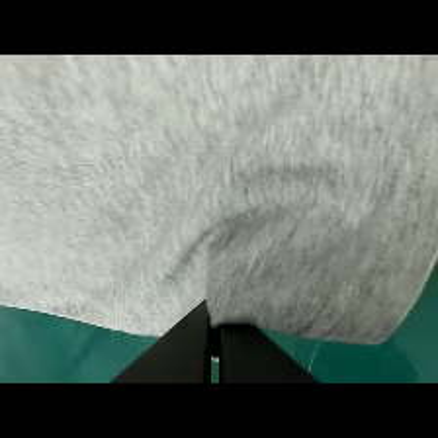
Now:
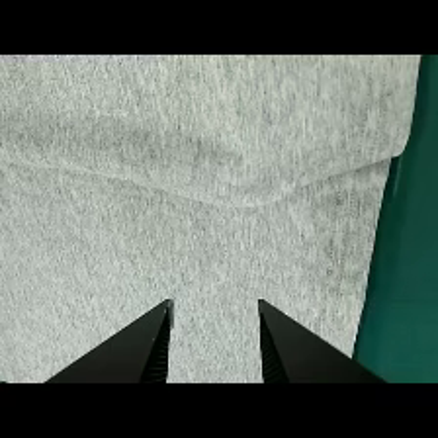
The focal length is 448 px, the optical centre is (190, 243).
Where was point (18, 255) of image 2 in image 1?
out of view
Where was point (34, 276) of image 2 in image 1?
out of view
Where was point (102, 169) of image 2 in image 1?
out of view
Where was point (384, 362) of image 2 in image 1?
out of view
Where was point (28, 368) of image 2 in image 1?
out of view
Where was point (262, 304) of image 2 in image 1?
on the gripper
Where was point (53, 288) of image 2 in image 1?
out of view
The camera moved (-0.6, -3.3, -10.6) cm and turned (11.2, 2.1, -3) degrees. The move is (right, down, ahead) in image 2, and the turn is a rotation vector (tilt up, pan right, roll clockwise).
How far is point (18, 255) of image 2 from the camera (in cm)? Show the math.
In image 1: out of view, so can't triangulate
Depth ~ 29.3 cm
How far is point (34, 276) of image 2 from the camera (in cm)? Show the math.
In image 1: out of view, so can't triangulate
Depth ~ 29.7 cm
